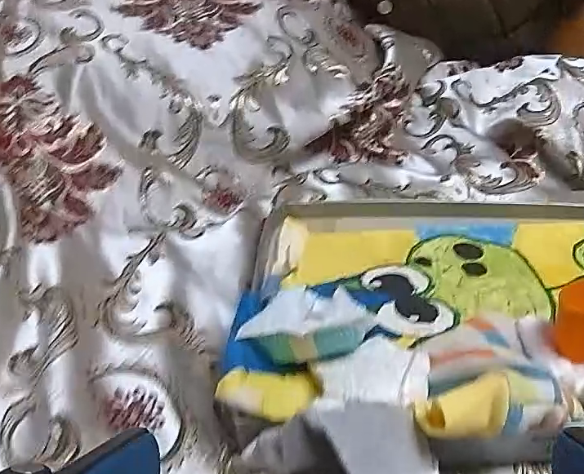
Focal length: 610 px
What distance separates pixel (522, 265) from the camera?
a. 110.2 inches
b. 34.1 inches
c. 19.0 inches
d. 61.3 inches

c. 19.0 inches

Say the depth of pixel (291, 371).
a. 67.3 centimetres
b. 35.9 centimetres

b. 35.9 centimetres

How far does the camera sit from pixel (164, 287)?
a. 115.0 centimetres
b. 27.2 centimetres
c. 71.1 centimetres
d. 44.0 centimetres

d. 44.0 centimetres

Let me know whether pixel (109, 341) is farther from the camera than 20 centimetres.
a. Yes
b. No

a. Yes

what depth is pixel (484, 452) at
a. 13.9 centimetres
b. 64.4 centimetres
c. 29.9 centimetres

c. 29.9 centimetres

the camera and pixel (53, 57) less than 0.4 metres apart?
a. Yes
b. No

b. No

